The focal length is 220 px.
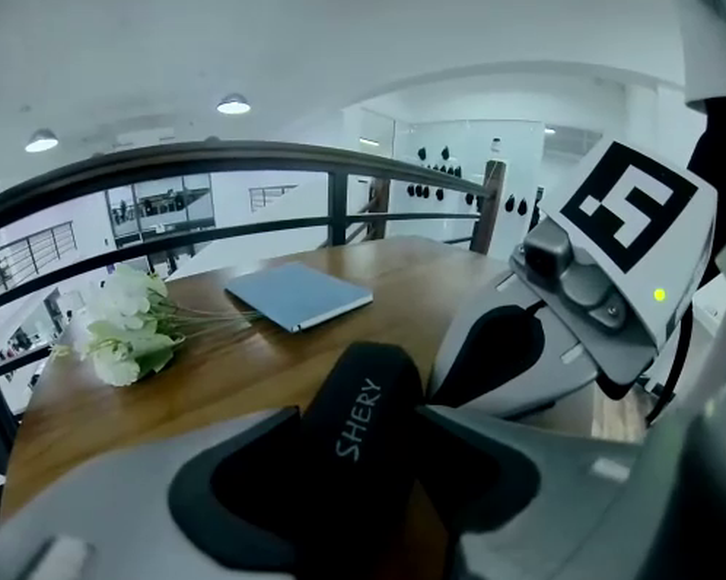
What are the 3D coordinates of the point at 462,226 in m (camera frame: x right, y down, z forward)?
(1.764, -1.126, 3.666)

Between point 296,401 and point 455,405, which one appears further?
point 296,401

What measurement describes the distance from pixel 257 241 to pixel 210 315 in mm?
1769

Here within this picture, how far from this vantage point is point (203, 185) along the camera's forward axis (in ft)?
12.771

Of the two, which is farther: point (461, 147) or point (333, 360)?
point (461, 147)

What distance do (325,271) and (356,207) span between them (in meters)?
2.424

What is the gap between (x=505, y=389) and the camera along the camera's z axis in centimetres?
10.5

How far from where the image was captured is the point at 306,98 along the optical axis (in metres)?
2.717

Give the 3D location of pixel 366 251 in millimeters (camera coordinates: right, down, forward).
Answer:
(10, -103, 582)

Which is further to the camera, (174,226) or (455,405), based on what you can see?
(174,226)

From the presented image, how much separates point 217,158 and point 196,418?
1.824 feet

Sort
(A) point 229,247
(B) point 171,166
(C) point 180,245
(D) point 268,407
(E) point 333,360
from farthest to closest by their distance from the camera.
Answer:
(A) point 229,247 > (C) point 180,245 > (B) point 171,166 > (E) point 333,360 > (D) point 268,407

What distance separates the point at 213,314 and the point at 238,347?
0.305 ft

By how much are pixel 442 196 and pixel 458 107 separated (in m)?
1.572

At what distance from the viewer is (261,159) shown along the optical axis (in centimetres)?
49.8

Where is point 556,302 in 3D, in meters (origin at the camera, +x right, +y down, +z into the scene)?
(0.110, 0.006, 0.103)

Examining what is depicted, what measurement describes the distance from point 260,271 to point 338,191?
46.8cm

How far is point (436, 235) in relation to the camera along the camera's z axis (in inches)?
153.93

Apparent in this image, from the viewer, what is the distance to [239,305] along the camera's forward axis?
28.9 centimetres

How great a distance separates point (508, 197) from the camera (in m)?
3.072

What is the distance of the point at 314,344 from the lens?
0.229m

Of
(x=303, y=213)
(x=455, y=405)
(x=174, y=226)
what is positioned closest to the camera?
(x=455, y=405)

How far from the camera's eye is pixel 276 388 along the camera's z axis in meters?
0.172
